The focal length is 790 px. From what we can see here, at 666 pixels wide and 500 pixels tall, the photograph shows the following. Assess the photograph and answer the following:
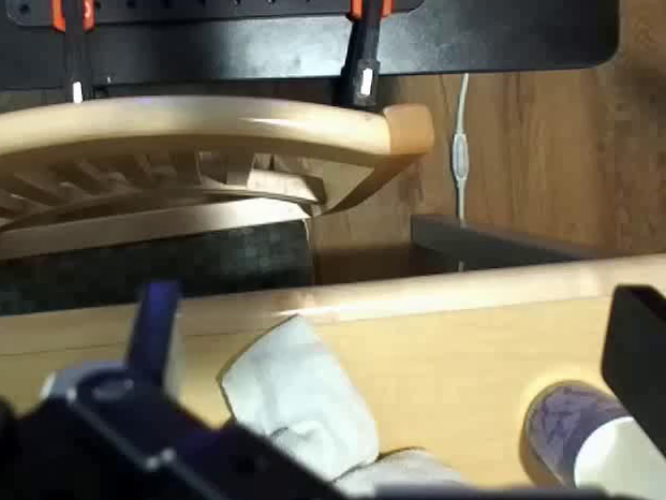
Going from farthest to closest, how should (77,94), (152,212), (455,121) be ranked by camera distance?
(455,121)
(152,212)
(77,94)

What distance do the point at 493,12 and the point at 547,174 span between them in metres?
0.89

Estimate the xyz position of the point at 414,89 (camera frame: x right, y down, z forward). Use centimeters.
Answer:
(14.0, -28.3, 140.3)

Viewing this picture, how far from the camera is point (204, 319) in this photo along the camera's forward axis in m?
0.60

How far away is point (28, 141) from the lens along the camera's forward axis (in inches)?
14.55

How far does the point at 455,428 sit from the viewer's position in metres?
0.65

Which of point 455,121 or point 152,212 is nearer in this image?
point 152,212

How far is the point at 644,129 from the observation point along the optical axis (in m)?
1.48

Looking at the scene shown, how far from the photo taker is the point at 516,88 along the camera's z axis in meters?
1.43

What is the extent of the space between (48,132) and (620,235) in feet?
4.29

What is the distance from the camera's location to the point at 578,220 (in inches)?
58.44

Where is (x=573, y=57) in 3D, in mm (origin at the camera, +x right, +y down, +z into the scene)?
(181, -148, 622)

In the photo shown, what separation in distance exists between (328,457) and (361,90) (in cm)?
26.7

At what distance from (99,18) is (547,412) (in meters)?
0.45

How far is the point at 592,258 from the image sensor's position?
2.216 ft

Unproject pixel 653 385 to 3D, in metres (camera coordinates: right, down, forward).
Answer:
(0.057, 0.024, 0.149)

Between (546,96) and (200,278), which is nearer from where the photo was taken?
(200,278)

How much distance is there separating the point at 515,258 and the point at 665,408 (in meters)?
0.61

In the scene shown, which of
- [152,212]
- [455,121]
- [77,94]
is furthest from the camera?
[455,121]

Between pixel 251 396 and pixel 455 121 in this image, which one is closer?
pixel 251 396

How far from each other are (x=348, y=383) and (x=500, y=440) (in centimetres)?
14.2

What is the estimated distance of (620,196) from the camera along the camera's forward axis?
149.0cm

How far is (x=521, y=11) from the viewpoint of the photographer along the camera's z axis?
0.61 metres
